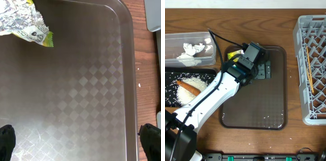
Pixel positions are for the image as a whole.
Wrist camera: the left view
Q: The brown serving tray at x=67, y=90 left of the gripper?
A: Yes.
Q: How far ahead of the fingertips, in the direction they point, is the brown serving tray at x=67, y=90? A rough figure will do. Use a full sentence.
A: The axial distance from the jaws to the brown serving tray at x=67, y=90 is 12 centimeters.
